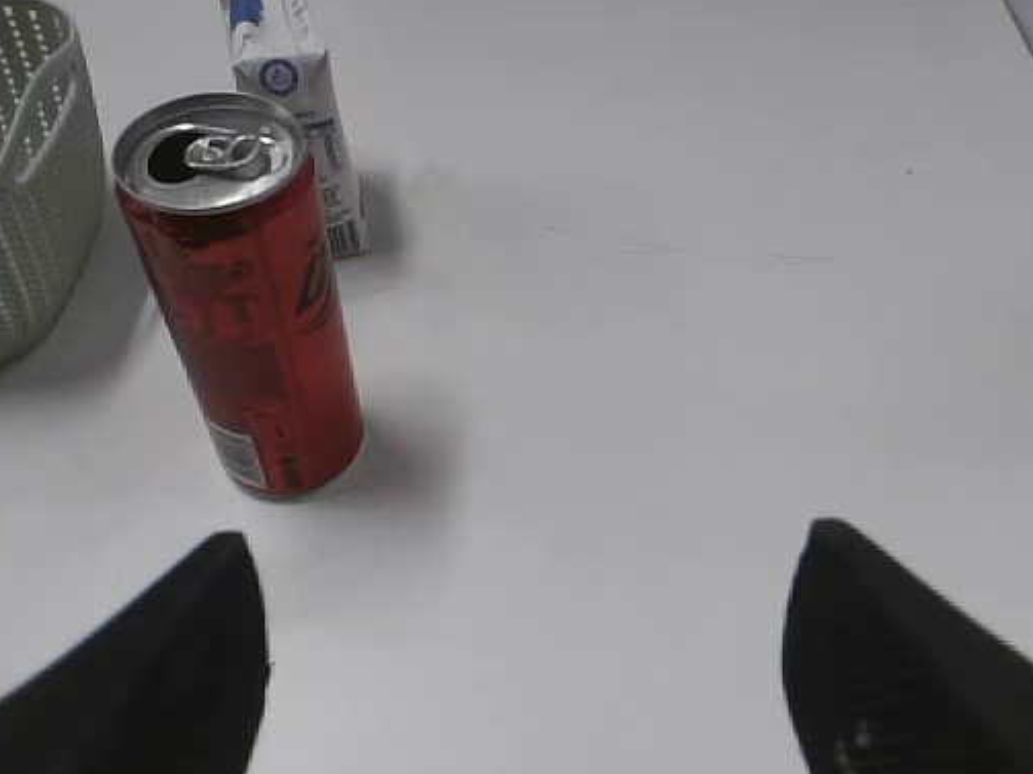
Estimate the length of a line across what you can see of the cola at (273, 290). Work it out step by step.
Real span ~ 5.1 cm
Endpoints: (163, 311), (334, 279)
Span in the image = sqrt((334 - 163)**2 + (311 - 279)**2) = 174 px
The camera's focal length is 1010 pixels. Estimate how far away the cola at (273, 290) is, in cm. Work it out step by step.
Depth = focal length * real span / span in the image = 1010 * 5.1 / 174 = 29.6 cm
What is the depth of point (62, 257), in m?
0.409
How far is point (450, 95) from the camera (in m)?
0.536
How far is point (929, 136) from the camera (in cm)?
51.9
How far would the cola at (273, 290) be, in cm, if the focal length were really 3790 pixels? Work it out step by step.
Depth = focal length * real span / span in the image = 3790 * 5.1 / 174 = 111.1 cm
